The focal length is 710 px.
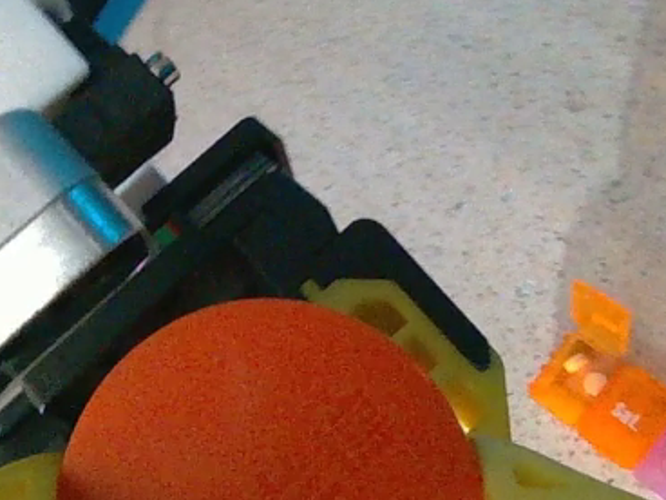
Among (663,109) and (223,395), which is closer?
(223,395)

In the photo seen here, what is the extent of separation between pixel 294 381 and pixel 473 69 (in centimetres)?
39.3

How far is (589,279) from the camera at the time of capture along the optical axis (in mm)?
374

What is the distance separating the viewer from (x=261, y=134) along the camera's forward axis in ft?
0.523

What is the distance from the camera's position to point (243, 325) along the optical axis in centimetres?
8.5

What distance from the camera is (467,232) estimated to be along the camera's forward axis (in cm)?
41.6

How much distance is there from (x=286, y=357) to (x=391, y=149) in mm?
385

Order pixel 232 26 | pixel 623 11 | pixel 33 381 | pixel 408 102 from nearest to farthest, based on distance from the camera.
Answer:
pixel 33 381 < pixel 623 11 < pixel 408 102 < pixel 232 26

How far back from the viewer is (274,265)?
0.482 ft

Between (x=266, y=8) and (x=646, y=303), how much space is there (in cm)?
36.1

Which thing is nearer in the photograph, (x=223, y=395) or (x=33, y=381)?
(x=223, y=395)

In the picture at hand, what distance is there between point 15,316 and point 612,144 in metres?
0.362

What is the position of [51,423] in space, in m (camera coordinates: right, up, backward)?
(-0.057, -0.035, -0.140)

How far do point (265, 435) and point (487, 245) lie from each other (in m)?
0.342

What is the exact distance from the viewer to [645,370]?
34.9 cm

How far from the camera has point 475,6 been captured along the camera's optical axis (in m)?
0.455

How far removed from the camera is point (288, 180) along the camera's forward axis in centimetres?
15.4

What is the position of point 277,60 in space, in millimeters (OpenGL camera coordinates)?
(-43, 145, -537)

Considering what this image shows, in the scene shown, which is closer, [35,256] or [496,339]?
[35,256]

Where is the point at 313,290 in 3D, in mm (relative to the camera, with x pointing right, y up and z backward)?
(-4, -8, -145)

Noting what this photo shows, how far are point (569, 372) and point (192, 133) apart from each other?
1.135ft

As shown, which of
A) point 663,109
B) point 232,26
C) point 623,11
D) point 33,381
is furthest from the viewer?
point 232,26

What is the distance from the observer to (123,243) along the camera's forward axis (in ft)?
0.293
